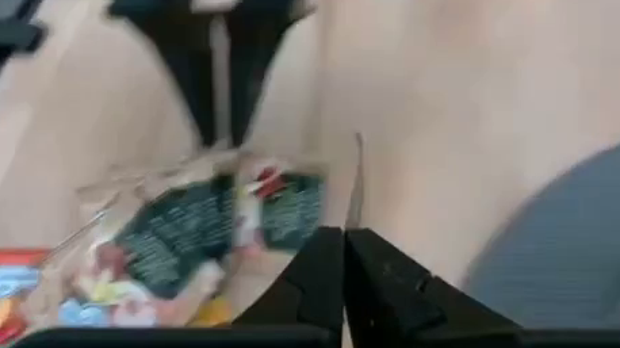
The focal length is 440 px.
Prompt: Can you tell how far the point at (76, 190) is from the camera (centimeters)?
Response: 24.6 centimeters.

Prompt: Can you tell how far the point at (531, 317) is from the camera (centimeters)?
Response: 18.7 centimeters.

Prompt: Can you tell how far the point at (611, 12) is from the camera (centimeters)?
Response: 25.7 centimeters.

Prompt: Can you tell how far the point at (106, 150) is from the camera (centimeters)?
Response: 25.6 centimeters.

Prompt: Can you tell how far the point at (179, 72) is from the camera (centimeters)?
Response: 18.6 centimeters.

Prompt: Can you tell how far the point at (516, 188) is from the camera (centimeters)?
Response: 21.7 centimeters.

